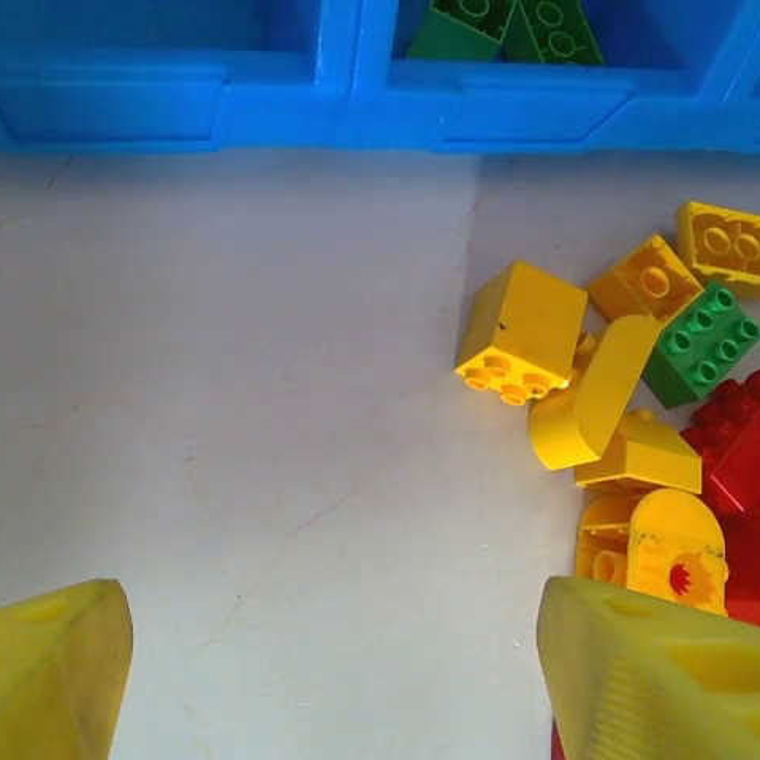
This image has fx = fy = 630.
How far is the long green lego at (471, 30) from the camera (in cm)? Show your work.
True size ≈ 3.4 cm
Opposite edges: (418, 30), (505, 30)
Size in the image = 505 - 418 = 87 px
Depth = focal length · true size / size in the image = 630 · 3.4 / 87 = 24.6 cm
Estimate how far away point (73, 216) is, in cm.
22.9
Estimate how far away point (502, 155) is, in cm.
28.0
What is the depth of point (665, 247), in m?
0.259
